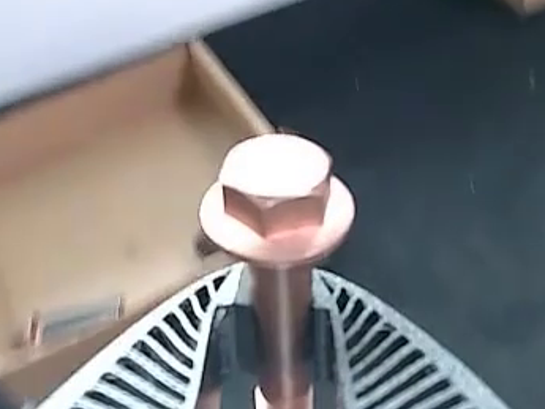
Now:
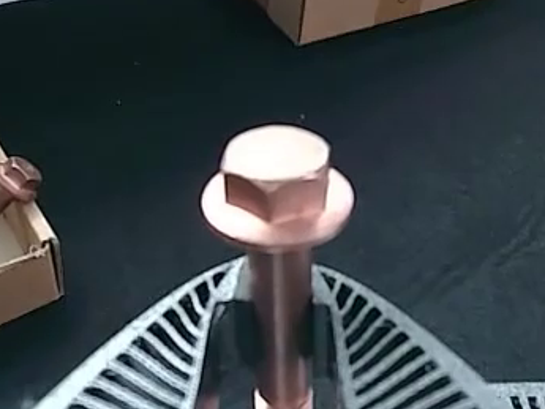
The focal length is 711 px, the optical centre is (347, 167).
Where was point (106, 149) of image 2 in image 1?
[350, 130]
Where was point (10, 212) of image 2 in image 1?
hidden
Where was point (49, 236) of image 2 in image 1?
hidden
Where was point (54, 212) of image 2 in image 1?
hidden
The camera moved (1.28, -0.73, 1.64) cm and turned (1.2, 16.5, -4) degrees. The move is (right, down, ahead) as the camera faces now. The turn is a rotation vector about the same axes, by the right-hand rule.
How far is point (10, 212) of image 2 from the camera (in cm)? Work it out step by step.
Match in image 1: hidden, so can't triangulate
Depth by eye ≈ 30.6 cm
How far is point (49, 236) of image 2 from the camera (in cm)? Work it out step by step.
Match in image 1: hidden, so can't triangulate
Depth by eye ≈ 27.6 cm
